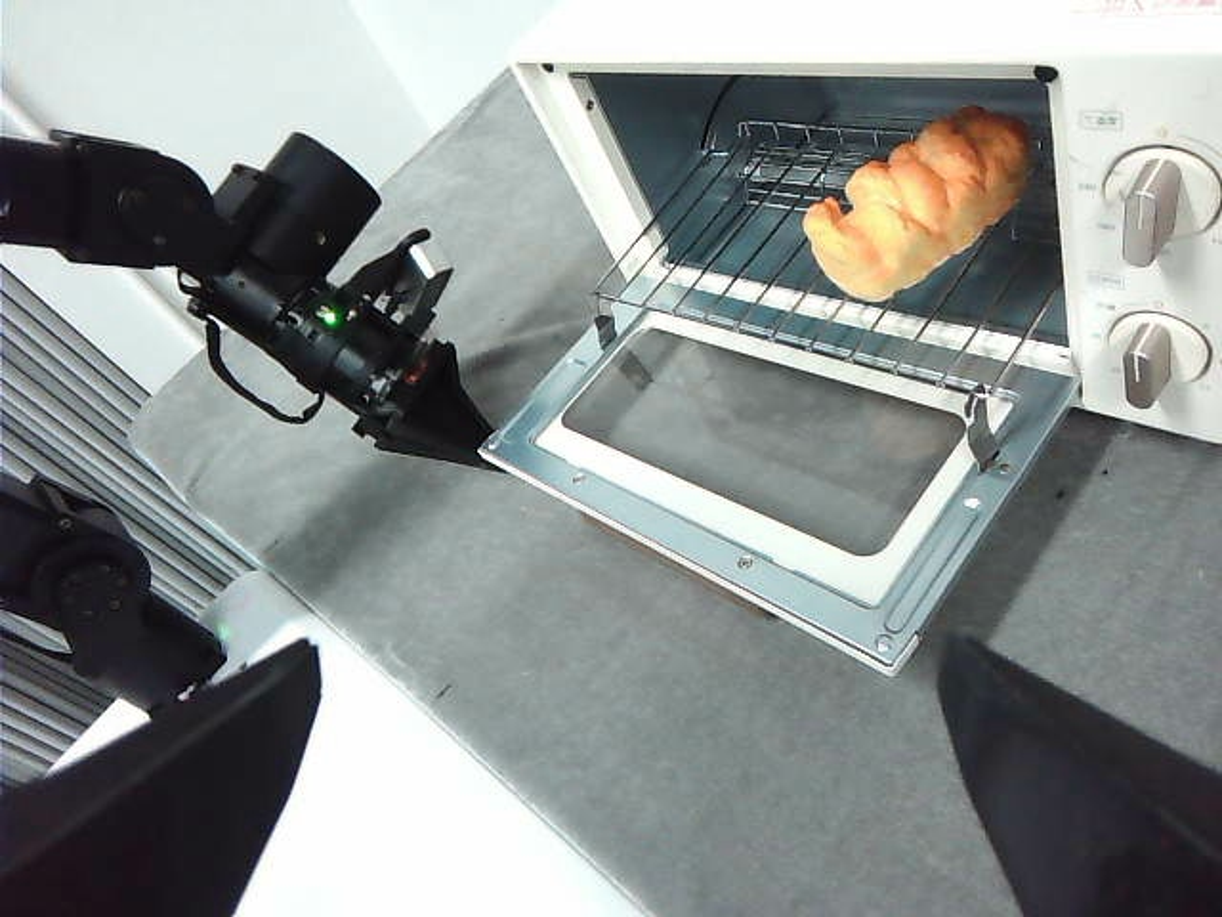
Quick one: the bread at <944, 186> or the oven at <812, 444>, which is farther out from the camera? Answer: The oven
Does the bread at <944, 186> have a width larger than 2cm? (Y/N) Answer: Y
